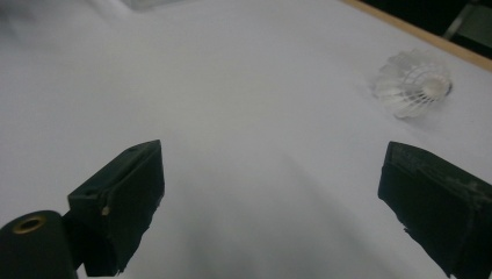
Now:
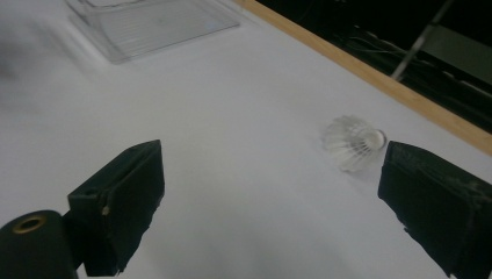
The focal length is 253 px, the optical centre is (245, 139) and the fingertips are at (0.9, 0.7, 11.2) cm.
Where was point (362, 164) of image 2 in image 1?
[421, 112]
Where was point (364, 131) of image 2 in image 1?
[424, 77]
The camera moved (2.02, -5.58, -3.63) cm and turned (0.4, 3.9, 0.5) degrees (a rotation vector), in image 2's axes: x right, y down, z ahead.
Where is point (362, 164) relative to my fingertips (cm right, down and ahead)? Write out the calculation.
Same point in image 1: (421, 112)
Lens distortion: small
Corrected for the turn = (421, 112) rotated by (-0.4, -3.9, -0.5) degrees = (396, 114)
Shift in y = 114 − 164 = -50 px
Pixels from centre = 114 − 139 = -25 px
Depth = (focal length × move down − pixels from centre × move ahead) ÷ shift = (253 × (-5.58) − (-25) × (-3.63)) ÷ (-50) = (-1411.74 − 90.75) ÷ (-50) = -1502.49 ÷ (-50) = 30.0 cm
Right of the camera = (x − centre x) × depth ÷ focal length = (362 − 245) × 30.0 ÷ 253 = 13.9 cm
Down from the camera = (y − centre y) × depth ÷ focal length = (164 − 139) × 30.0 ÷ 253 = 3.0 cm
Offset = (right, down, depth) − fingertips = (13.9, 3.0, 30.0) − (0.9, 0.7, 11.2) = (13.0, 2.3, 18.8) cm
Would closing now pinch that exact spot? no
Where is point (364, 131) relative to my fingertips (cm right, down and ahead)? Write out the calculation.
Same point in image 1: (424, 77)
Lens distortion: small
Corrected for the turn = (424, 77) rotated by (-0.4, -3.9, -0.5) degrees = (399, 80)
Shift in y = 80 − 131 = -51 px
Pixels from centre = 80 − 139 = -59 px
Depth = (focal length × move down − pixels from centre × move ahead) ÷ shift = (253 × (-5.58) − (-59) × (-3.63)) ÷ (-51) = (-1411.74 − 214.17) ÷ (-51) = -1625.91 ÷ (-51) = 31.9 cm
Right of the camera ≈ 15.1 cm
Down from the camera ≈ -0.9 cm
Offset = (right, down, depth) − fingertips = (15.1, -0.9, 31.9) − (0.9, 0.7, 11.2) = (14.2, -1.6, 20.7) cm
Would closing now pinch that exact spot? no
